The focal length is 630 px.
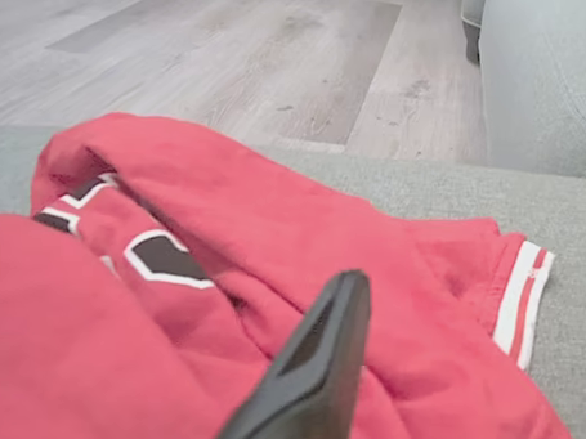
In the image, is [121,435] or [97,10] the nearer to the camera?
[121,435]

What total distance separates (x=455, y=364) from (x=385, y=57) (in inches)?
63.77

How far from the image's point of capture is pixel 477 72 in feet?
5.40

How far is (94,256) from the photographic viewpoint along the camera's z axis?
202mm

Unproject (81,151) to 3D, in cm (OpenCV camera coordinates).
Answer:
(-7.0, -2.3, 24.8)

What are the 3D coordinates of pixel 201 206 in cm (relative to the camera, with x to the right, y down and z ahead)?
(-2.9, -0.4, 22.9)

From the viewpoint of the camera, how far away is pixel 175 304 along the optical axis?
0.20m

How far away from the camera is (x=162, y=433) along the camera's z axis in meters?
0.15

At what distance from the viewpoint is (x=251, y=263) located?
207mm

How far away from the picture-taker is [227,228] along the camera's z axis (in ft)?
0.72

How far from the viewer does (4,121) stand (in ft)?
4.21

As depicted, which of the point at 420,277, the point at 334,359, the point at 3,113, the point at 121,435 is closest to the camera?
the point at 334,359

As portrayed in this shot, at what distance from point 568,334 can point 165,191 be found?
0.486 ft

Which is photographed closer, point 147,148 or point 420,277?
point 420,277

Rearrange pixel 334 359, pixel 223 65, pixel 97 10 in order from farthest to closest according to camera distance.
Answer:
pixel 97 10 → pixel 223 65 → pixel 334 359

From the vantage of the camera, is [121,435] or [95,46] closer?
[121,435]

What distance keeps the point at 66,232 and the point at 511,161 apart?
58.1 cm

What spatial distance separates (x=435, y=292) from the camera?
0.21 m

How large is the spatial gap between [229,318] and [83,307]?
37 mm

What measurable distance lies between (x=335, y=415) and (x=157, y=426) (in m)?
0.08

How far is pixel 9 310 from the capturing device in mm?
186

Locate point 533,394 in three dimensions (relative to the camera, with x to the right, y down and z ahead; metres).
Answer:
(0.068, 0.051, 0.172)
